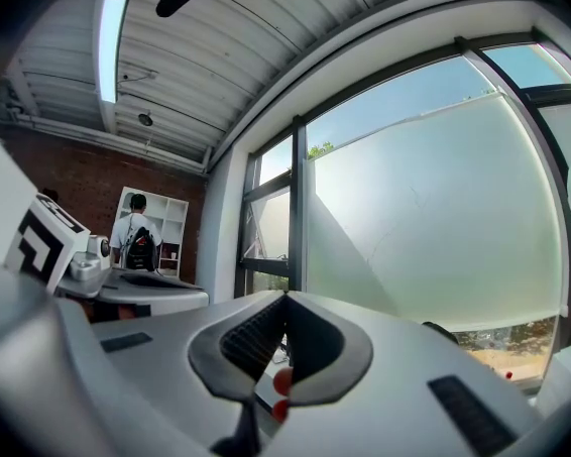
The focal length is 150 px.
From the viewpoint of this photo, point <244, 127> is 1.59 m away.
From the viewpoint of this photo, point <173, 202> is 1.96 m away.
From the viewpoint of this photo, point <248, 271> is 1.77 m away.
From the viewpoint of this photo, point <303, 165> is 1.25 m away.
From the viewpoint of this photo, point <187, 227> is 2.30 m away.
